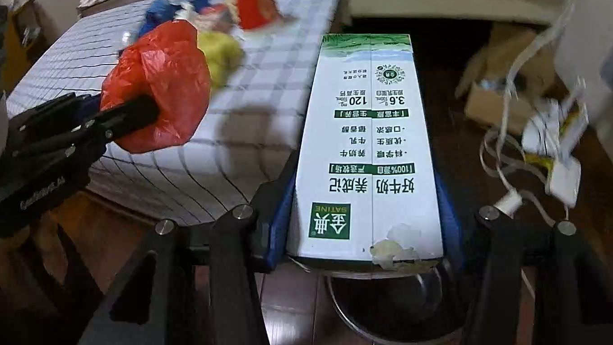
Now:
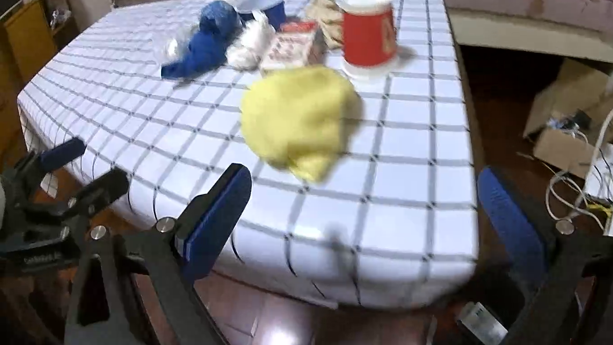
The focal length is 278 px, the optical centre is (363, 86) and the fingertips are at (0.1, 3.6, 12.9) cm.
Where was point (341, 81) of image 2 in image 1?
[228, 40]
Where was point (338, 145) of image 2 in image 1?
[218, 81]
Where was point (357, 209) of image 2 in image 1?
[219, 118]
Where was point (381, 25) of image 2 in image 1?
out of view
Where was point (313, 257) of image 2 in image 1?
[196, 154]
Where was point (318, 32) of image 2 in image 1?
[227, 12]
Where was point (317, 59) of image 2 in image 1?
[224, 31]
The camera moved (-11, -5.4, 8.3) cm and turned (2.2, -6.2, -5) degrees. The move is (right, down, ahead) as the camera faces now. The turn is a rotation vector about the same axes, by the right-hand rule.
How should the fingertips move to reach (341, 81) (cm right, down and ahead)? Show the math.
Same point in image 1: (228, 40)
Lens distortion: too large to triangulate
Depth by eye ≈ 23.8 cm
Right of the camera = (x - centre x) · depth / focal length = (341 - 363) · 23.8 / 278 = -1.9 cm
Down from the camera = (y - centre y) · depth / focal length = (81 - 86) · 23.8 / 278 = -0.4 cm
From the fingertips = (right, down, depth) - fingertips = (-1.9, -0.4, 23.8) - (0.1, 3.6, 12.9) = (-2.0, -4.0, 10.9) cm
Between the fingers? no
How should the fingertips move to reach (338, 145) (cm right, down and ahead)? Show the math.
Same point in image 1: (218, 81)
Lens distortion: too large to triangulate
Depth by eye ≈ 21.1 cm
Right of the camera = (x - centre x) · depth / focal length = (338 - 363) · 21.1 / 278 = -1.9 cm
Down from the camera = (y - centre y) · depth / focal length = (145 - 86) · 21.1 / 278 = 4.5 cm
From the fingertips = (right, down, depth) - fingertips = (-1.9, 4.5, 21.1) - (0.1, 3.6, 12.9) = (-2.0, 0.9, 8.2) cm
Between the fingers? no
